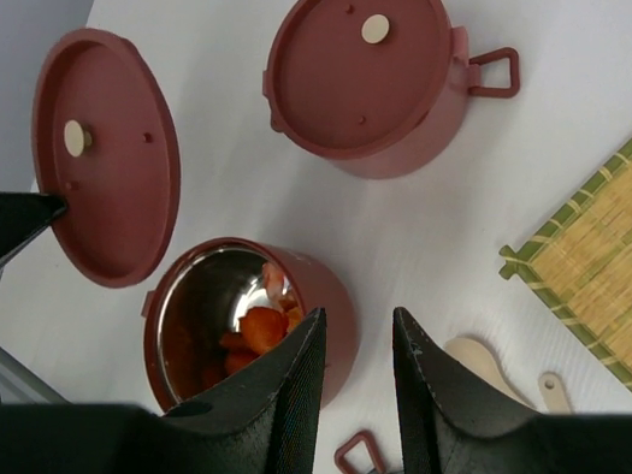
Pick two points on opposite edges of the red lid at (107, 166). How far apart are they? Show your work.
Real size ≈ 14.1 cm
Edge pixels: (87, 29), (125, 285)
Size in the image = √((125 − 87)² + (285 − 29)²) = 259 px
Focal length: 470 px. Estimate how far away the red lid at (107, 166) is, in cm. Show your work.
Depth = focal length × real size / size in the image = 470 × 14.1 / 259 = 25.6 cm
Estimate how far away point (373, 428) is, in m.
0.37
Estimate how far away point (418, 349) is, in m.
0.11
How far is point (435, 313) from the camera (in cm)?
36.4
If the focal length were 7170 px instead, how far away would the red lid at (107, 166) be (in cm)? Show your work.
Depth = focal length × real size / size in the image = 7170 × 14.1 / 259 = 390.3 cm
